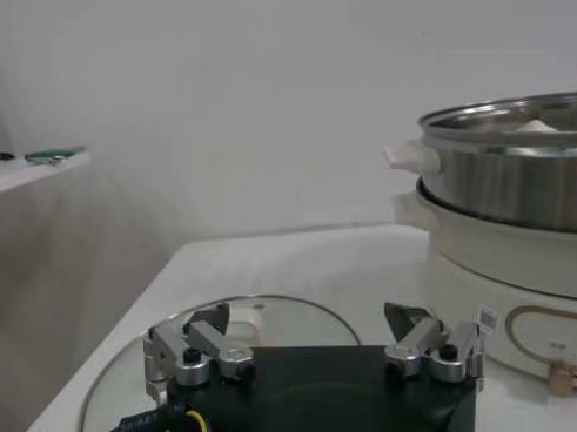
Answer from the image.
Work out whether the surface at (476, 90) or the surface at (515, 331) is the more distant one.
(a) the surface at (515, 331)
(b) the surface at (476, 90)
b
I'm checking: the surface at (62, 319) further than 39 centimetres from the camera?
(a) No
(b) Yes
b
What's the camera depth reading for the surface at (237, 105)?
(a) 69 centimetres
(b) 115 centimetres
a
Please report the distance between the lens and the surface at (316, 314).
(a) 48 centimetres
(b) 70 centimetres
a
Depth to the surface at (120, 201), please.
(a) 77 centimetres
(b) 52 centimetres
a
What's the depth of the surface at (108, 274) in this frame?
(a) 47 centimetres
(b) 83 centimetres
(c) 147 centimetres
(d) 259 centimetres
b
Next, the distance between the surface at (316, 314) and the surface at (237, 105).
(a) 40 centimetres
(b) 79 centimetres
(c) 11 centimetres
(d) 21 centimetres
a
